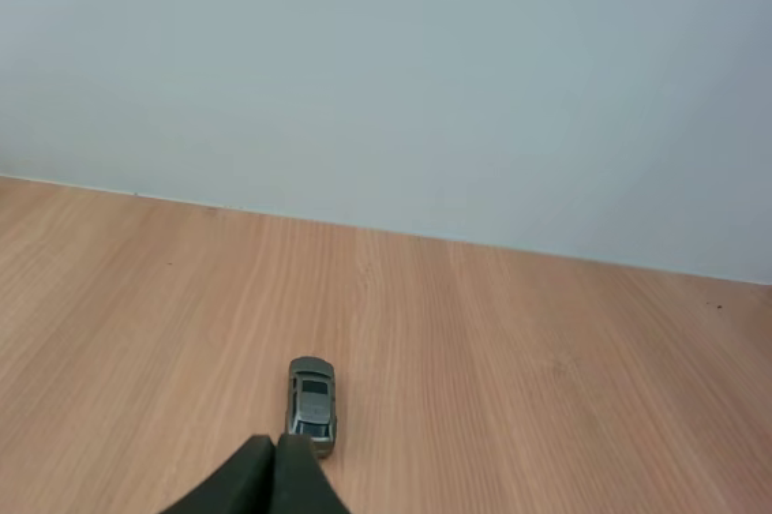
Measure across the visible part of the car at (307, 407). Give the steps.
True size: about 2.4 cm
Edges: (288, 407), (334, 407)
Size in the image = 334 - 288 = 46 px
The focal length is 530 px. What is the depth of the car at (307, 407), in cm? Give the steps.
Distance = focal length * true size / size in the image = 530 * 2.4 / 46 = 27.7 cm
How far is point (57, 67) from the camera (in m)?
0.418
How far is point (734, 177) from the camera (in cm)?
45.1
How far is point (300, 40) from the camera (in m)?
0.399
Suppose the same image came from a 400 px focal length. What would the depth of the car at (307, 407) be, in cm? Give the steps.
Distance = focal length * true size / size in the image = 400 * 2.4 / 46 = 20.9 cm
